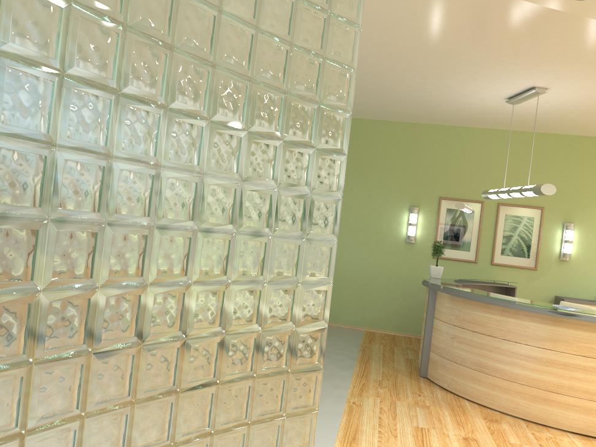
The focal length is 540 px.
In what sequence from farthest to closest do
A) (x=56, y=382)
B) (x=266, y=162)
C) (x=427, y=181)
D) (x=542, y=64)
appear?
(x=427, y=181) → (x=542, y=64) → (x=266, y=162) → (x=56, y=382)

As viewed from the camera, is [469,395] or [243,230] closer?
[243,230]

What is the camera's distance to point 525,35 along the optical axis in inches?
187

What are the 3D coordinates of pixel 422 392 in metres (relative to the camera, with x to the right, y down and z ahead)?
(1.34, 1.81, 5.82)

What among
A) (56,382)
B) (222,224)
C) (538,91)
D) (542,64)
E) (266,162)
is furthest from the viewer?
(538,91)

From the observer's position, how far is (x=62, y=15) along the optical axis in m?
1.46

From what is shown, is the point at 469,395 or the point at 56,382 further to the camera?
the point at 469,395

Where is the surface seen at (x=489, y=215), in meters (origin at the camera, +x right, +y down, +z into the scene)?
(3.06, -0.13, 8.72)

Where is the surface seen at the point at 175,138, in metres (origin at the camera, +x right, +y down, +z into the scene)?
(-0.42, -0.29, 1.86)

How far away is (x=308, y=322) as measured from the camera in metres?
2.45

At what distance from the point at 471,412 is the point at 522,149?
4855 millimetres

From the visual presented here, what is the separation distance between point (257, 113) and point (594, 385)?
447 cm

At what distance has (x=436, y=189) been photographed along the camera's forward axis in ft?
29.1

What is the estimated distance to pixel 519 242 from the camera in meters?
8.63

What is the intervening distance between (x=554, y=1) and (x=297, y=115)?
2.47 m

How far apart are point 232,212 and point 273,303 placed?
46cm

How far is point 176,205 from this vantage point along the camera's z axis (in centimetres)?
189

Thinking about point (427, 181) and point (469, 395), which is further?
point (427, 181)

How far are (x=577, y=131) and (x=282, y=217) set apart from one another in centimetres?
746

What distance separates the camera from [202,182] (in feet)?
6.47

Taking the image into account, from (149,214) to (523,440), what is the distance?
428cm

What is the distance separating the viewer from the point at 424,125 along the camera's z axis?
8.91 meters

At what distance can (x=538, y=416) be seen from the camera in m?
5.19
